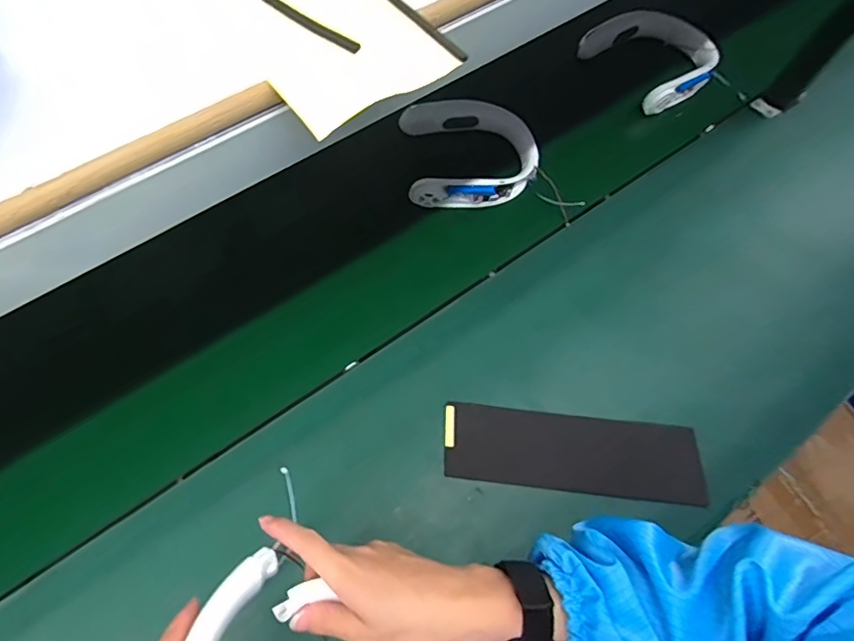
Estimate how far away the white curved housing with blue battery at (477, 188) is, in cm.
80.5
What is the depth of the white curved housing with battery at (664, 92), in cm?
91.7
